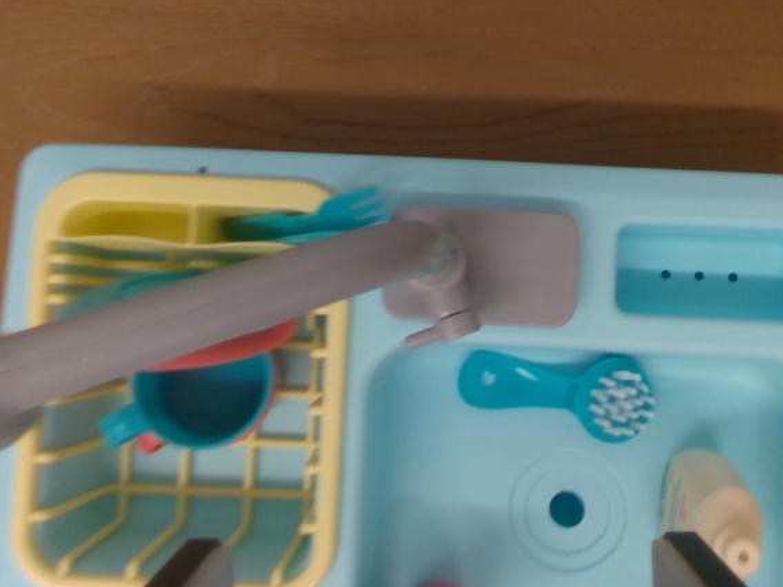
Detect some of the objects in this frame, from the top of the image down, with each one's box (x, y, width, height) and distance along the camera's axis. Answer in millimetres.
- blue fork: [223, 189, 163, 55]; 350 mm
- gray toy faucet: [0, 222, 480, 224]; 190 mm
- blue scrub brush: [459, 350, 196, 92]; 407 mm
- blue cup: [101, 353, 177, 96]; 393 mm
- beige bottle: [660, 449, 102, 131]; 358 mm

